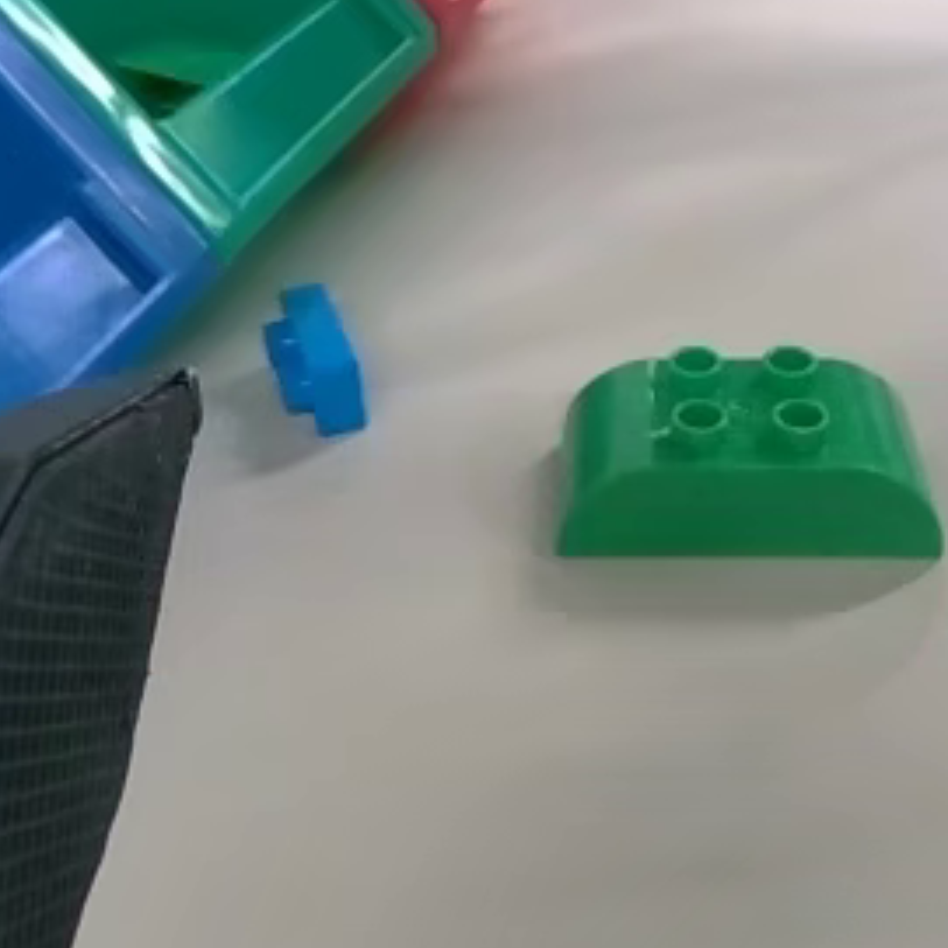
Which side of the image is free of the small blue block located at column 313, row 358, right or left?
Right
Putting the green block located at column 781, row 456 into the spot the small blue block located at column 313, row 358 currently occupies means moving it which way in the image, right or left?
Left
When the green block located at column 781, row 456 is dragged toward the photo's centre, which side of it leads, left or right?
Left
